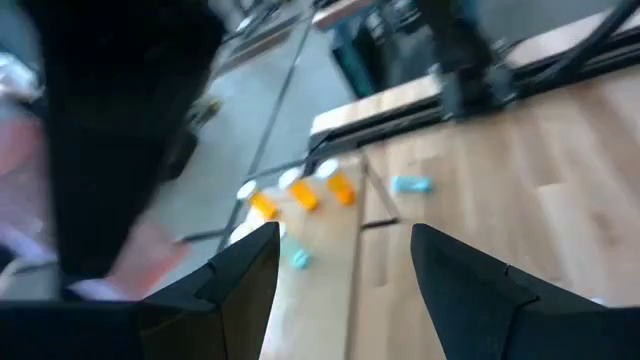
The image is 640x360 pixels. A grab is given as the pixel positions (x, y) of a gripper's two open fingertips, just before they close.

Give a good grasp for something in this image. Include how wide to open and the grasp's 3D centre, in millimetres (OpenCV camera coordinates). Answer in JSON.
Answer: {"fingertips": [[278, 199], [323, 175]], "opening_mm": 71, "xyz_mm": [-28, 7, 438]}

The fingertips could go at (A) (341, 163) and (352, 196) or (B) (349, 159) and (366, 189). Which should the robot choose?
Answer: A

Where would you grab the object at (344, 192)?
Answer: [[321, 193], [355, 174]]

